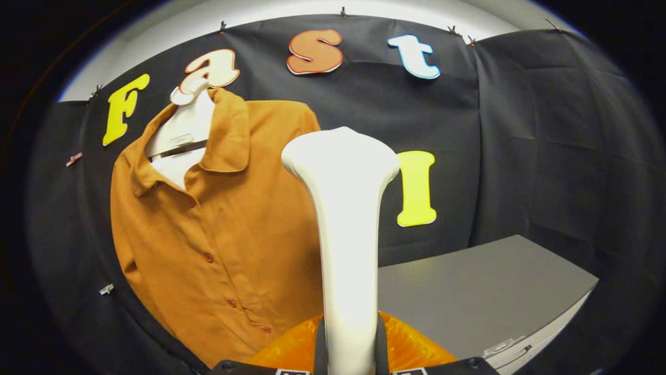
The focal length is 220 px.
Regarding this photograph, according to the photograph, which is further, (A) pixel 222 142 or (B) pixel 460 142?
(B) pixel 460 142

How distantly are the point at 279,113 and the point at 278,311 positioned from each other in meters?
0.340

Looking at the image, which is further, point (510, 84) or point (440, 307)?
point (510, 84)

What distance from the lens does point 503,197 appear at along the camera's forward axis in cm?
73.7

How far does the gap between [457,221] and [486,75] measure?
0.795 metres

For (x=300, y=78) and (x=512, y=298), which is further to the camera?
(x=300, y=78)

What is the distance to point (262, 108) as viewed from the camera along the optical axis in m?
0.298

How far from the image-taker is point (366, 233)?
12.2 cm

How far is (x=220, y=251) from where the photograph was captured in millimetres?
278

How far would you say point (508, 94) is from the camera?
0.650 meters

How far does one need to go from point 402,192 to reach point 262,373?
0.762 meters

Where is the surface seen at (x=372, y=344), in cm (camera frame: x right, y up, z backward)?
(2.0, -9.9, -9.3)

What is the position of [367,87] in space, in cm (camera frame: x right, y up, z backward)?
(10.6, 39.7, -69.1)

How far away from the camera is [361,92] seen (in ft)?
2.270

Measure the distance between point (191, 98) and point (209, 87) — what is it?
453 mm

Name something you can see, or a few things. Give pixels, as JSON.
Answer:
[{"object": "white hanger", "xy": [181, 128]}]

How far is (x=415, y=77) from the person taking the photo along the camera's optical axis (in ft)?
2.315

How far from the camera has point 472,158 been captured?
79.1cm
